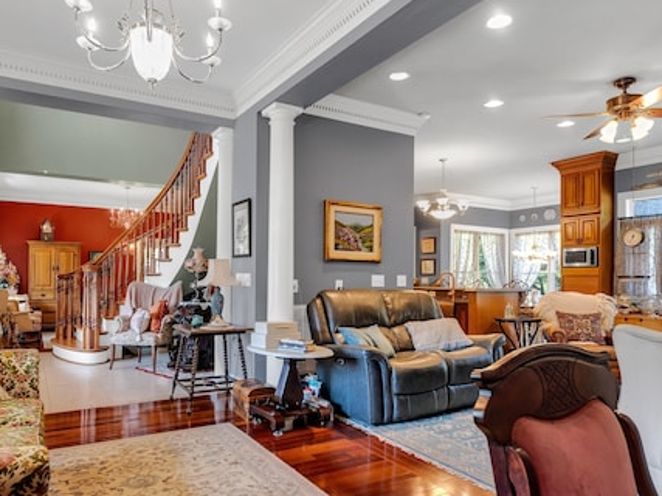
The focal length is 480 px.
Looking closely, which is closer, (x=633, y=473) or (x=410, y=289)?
(x=633, y=473)

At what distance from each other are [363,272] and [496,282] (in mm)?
6374

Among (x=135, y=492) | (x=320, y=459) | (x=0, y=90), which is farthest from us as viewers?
(x=0, y=90)

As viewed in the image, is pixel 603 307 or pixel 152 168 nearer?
pixel 603 307

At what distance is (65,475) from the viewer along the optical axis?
258 centimetres

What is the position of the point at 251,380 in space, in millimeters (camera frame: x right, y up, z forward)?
(-668, -1109, 3946)

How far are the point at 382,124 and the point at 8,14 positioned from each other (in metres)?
3.40

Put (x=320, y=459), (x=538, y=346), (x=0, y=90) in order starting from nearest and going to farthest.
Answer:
1. (x=538, y=346)
2. (x=320, y=459)
3. (x=0, y=90)

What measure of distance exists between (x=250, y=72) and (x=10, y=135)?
4.36 m

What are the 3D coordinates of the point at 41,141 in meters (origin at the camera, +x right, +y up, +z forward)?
(-4.13, 1.51, 6.64)

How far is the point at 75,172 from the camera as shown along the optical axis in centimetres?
687

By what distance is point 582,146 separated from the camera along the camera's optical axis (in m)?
6.56

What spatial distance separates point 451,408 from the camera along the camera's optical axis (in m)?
4.01

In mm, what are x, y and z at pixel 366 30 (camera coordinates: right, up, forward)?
(214, 1357, 3046)

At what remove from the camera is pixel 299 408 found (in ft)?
11.9

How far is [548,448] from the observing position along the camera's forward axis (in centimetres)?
95

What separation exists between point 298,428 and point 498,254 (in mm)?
8128

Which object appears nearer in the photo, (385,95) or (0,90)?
(0,90)

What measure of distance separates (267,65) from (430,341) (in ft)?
9.20

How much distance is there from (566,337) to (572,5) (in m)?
3.30

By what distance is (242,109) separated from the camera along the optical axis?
4.70 m

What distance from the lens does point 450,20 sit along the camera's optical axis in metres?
3.15

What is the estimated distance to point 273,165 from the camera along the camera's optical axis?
14.0 feet
